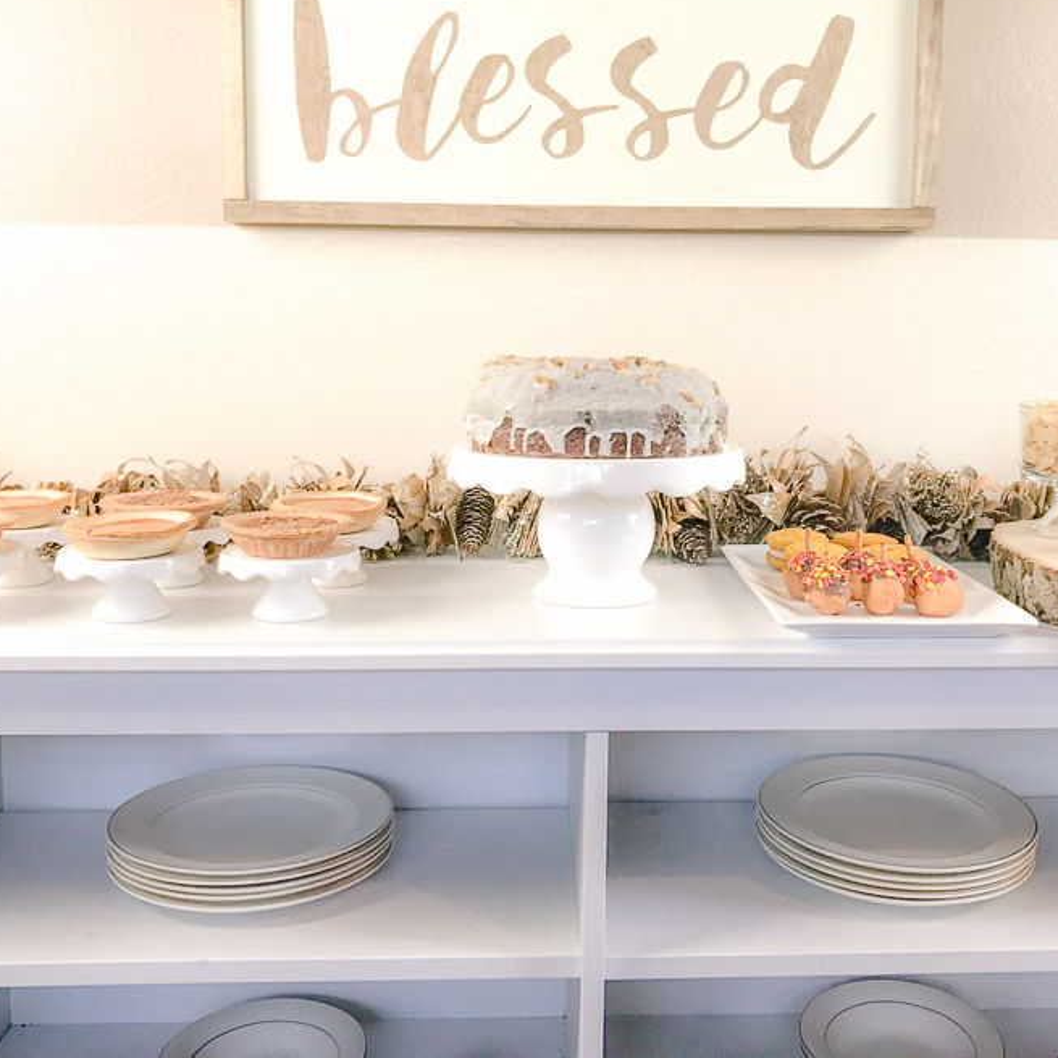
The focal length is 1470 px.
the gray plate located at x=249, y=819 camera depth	4.8 ft
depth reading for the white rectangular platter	4.2 ft
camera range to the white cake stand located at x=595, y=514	4.4 ft
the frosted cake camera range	4.3 ft
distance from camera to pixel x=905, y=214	5.0 ft
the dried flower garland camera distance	5.0 ft
